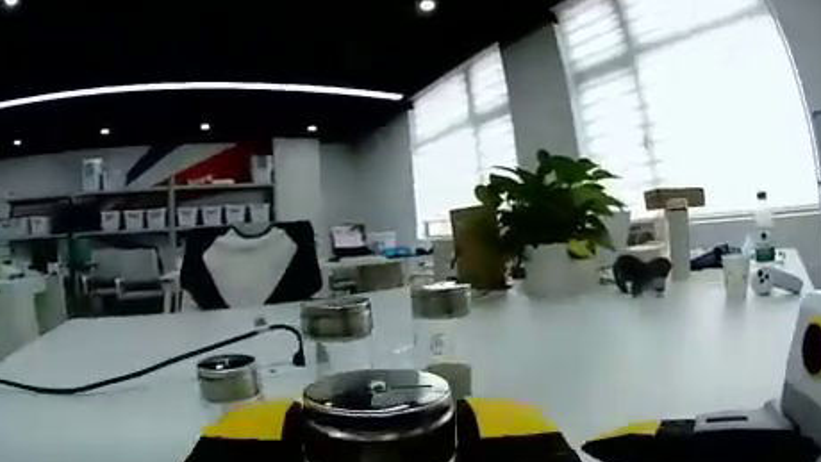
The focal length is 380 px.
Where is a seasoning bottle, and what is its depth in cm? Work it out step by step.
Location: (439, 304)
Endpoints: (414, 340), (463, 340)
Apparent size = 463 − 414 = 49 px
Real size ≈ 4.1 cm
Depth = focal length × real size / apparent size = 380 × 4.1 / 49 = 31.8 cm
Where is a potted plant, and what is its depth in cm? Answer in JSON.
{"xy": [552, 209], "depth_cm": 83.8}
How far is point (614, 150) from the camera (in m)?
2.149
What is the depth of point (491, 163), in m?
3.310
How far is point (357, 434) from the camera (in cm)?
8.1
